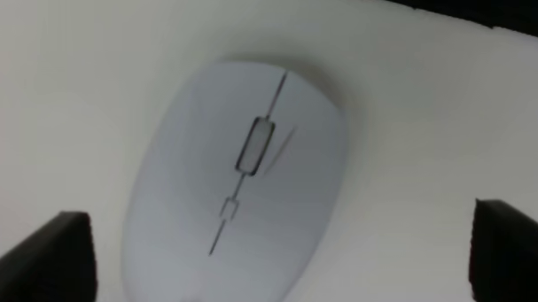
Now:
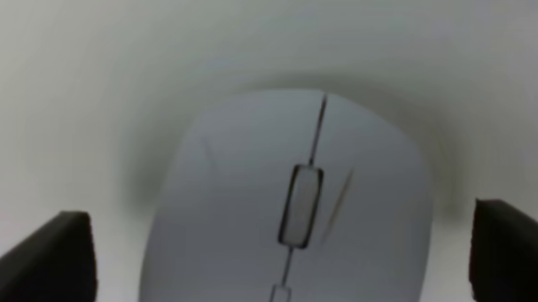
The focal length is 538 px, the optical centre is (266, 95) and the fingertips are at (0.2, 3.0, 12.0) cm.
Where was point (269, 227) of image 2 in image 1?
[229, 158]
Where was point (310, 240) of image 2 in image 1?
[258, 170]
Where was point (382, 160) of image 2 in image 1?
[316, 126]
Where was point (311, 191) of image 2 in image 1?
[264, 137]
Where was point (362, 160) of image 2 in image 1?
[302, 124]
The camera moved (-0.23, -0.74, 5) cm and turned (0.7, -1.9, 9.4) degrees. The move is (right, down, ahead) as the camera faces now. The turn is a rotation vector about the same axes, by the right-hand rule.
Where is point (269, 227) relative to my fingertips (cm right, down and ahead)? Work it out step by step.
Same point in image 1: (229, 158)
Lens distortion: small
Corrected for the turn = (229, 158) rotated by (-0.7, 1.9, -9.4) degrees = (258, 168)
Disparity in y = 168 - 227 = -59 px
Pixels from centre = 168 - 95 = 73 px
Depth = (focal length · move down - pixels from centre · move ahead) / disparity = (538 · (-0.74) - 73 · 5) / (-59) = (-398.12 - 365) / (-59) = -763.12 / (-59) = 12.9 cm
Right of the camera = (x - centre x) · depth / focal length = (269 - 266) · 12.9 / 538 = 0.1 cm
Down from the camera = (y - centre y) · depth / focal length = (227 - 95) · 12.9 / 538 = 3.2 cm
From the fingertips = (right, down, depth) - fingertips = (0.1, 3.2, 12.9) - (0.2, 3.0, 12.0) = (-0.1, 0.2, 0.9) cm
If I closed now, would that point be between the fingertips? maybe
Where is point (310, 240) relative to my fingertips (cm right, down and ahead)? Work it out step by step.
Same point in image 1: (258, 170)
Lens distortion: small
Corrected for the turn = (258, 170) rotated by (-0.7, 1.9, -9.4) degrees = (289, 176)
Disparity in y = 176 - 240 = -64 px
Pixels from centre = 176 - 95 = 81 px
Depth = (focal length · move down - pixels from centre · move ahead) / disparity = (538 · (-0.74) - 81 · 5) / (-64) = (-398.12 - 405) / (-64) = -803.12 / (-64) = 12.5 cm
Right of the camera = (x - centre x) · depth / focal length = (310 - 266) · 12.5 / 538 = 1.0 cm
Down from the camera = (y - centre y) · depth / focal length = (240 - 95) · 12.5 / 538 = 3.4 cm
From the fingertips = (right, down, depth) - fingertips = (1.0, 3.4, 12.5) - (0.2, 3.0, 12.0) = (0.8, 0.4, 0.5) cm
If I closed now, would that point be between the fingertips? yes
